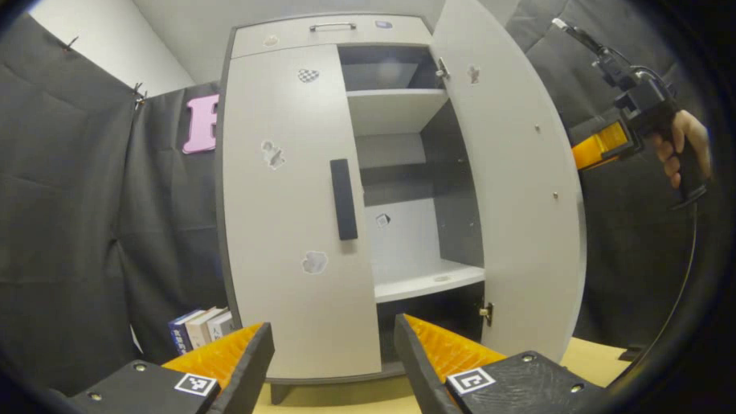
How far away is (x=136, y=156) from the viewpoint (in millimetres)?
760

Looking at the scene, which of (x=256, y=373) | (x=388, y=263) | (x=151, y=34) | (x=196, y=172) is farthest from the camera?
(x=151, y=34)

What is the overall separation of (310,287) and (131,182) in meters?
0.984

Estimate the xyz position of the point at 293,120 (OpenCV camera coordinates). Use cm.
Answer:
(-13.3, -18.0, 43.3)

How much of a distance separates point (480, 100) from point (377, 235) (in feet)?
1.606

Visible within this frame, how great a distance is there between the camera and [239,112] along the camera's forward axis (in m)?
0.424

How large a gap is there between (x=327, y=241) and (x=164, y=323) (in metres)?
0.975

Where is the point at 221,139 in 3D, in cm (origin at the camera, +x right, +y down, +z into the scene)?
(-27.5, -14.6, 41.4)

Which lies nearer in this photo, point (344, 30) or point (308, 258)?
point (308, 258)

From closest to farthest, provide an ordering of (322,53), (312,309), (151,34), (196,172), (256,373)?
(256,373), (312,309), (322,53), (196,172), (151,34)

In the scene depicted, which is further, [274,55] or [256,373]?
[274,55]

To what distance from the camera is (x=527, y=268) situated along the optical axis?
343mm

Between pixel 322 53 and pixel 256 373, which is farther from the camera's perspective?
pixel 322 53

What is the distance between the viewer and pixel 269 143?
1.388 feet

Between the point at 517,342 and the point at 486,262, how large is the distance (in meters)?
0.195

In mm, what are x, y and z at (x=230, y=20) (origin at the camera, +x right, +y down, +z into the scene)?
(-1038, -1723, 1319)

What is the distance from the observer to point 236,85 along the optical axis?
16.97 inches

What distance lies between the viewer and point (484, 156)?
0.428 m

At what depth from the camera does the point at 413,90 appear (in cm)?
49.5

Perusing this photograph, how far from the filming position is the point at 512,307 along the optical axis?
1.228 feet

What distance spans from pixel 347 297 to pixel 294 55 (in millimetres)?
570

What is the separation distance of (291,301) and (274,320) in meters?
0.058

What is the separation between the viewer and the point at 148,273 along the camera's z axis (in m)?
0.729
